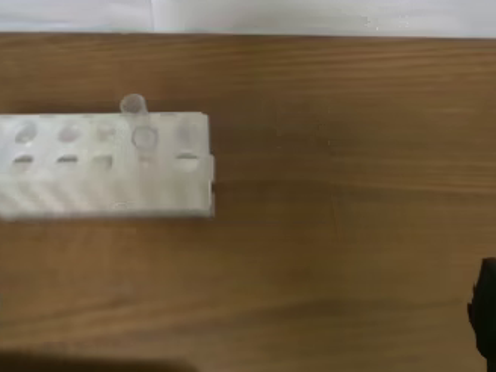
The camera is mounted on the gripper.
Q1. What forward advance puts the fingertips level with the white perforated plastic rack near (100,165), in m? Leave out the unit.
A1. 0.22

